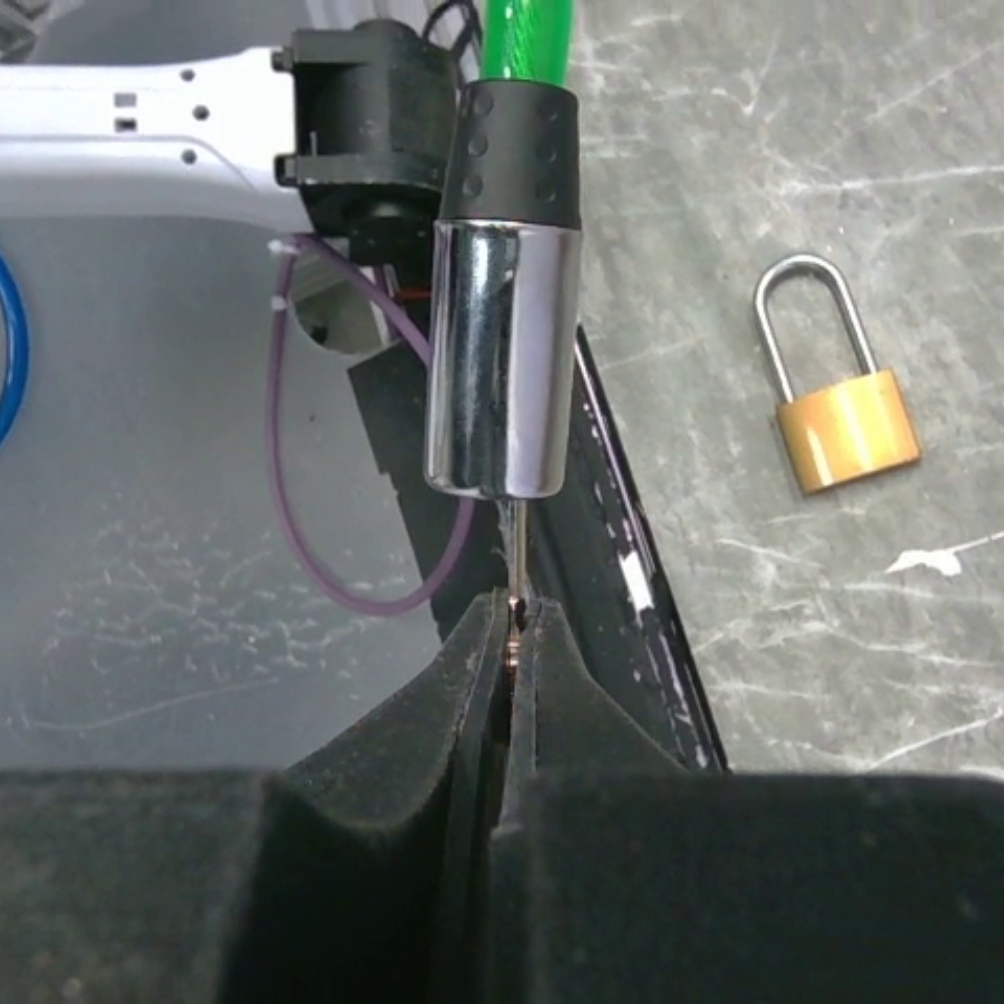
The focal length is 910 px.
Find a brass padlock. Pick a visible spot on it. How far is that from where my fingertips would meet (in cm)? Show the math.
Where the fingertips would meet: at (518, 612), depth ≈ 14.9 cm
Brass padlock: at (848, 427), depth ≈ 42.5 cm
Forward = object depth − fingertip depth = 42.5 − 14.9 = 27.6 cm
Right of the fingertips ≈ 14.4 cm
Down from the fingertips ≈ -5.1 cm
Distance = √(forward² + right² + down²) = √(27.6² + 14.4² + (-5.1)²) = 31.5 cm
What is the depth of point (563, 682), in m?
0.102
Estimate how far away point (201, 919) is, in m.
0.030
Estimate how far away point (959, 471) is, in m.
0.427
